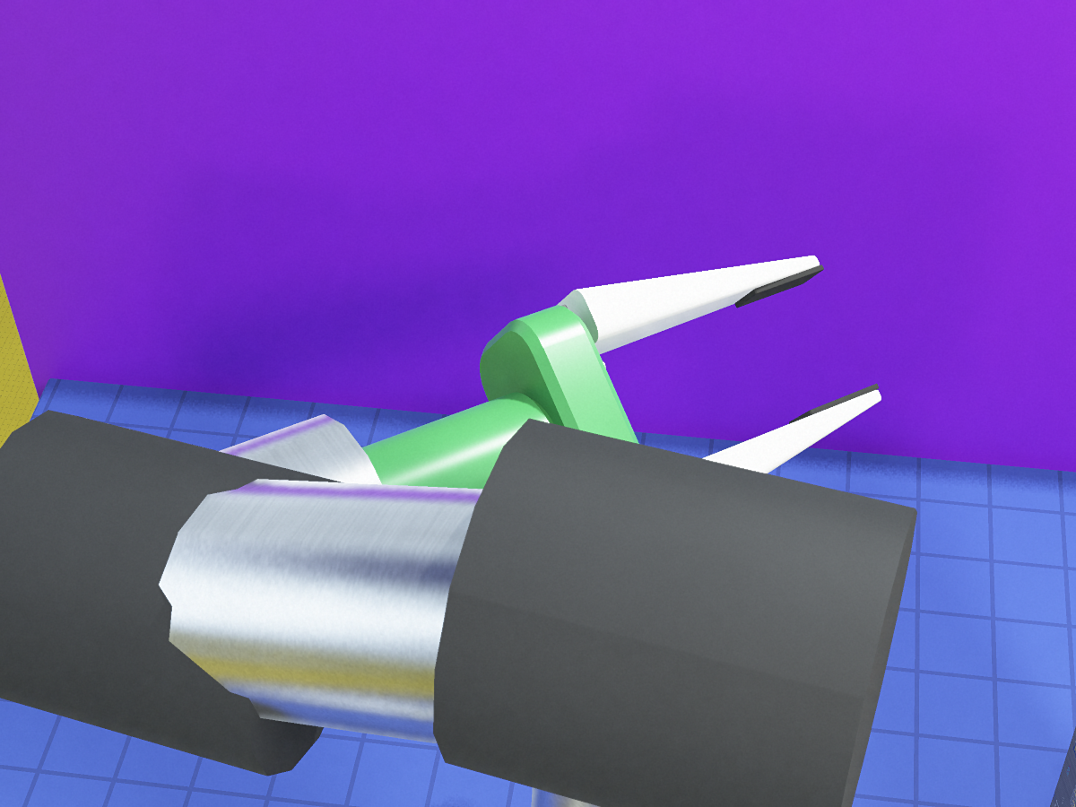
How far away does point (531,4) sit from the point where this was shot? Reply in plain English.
0.905 m, roughly.
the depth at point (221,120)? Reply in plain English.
The camera is 0.985 m from point (221,120).
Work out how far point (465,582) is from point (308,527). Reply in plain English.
I'd say 0.093 m.
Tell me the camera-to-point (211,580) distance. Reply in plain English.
Looks like 0.560 m.
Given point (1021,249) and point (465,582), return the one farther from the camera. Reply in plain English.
Point (1021,249) is farther.
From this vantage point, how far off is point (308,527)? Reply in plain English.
0.551 m.
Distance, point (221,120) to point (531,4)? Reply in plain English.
Roughly 0.187 m.
